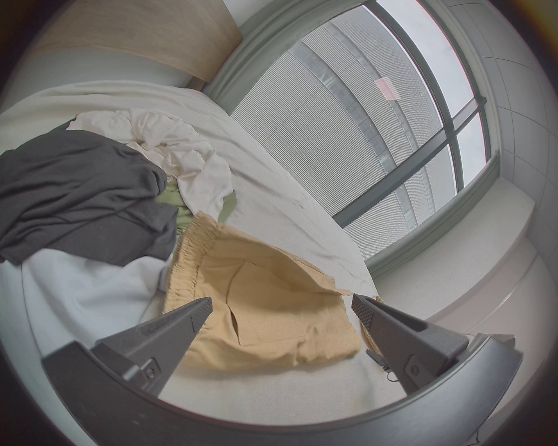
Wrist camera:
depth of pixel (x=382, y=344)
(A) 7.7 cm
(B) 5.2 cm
B

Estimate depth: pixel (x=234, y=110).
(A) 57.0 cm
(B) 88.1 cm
B

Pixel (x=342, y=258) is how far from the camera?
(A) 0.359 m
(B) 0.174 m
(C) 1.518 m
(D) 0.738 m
D

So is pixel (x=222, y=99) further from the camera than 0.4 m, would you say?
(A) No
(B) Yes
B

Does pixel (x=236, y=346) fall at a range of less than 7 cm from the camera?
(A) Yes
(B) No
B

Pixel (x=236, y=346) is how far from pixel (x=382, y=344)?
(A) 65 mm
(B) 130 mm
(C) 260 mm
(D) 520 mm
B

